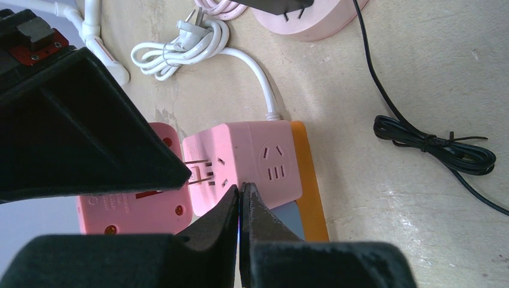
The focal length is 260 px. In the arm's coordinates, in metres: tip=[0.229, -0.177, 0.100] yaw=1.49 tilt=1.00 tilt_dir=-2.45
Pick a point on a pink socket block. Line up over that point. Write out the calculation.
Pink socket block: pixel (240, 152)
Where the gripper would land: (280, 177)
Gap right in the image ≈ -0.010 m
Gap up in the image ≈ 0.018 m
Image right, in the arm's axes = (cos(yaw), sin(yaw)) = (cos(1.49), sin(1.49)) = (0.081, 0.997)
Image up, in the arm's axes = (-sin(yaw), cos(yaw)) = (-0.997, 0.081)
Move = gap right · image right + gap up · image up = -0.010 · (0.081, 0.997) + 0.018 · (-0.997, 0.081) = (-0.019, -0.009) m
Goal = tip + move = (0.229, -0.177) + (-0.019, -0.009) = (0.210, -0.186) m
Length of the move = √((-0.019)² + (-0.009)²) = 0.021 m
Already lined up (within 0.02 m)? 0.021 ≥ 0.02, so no
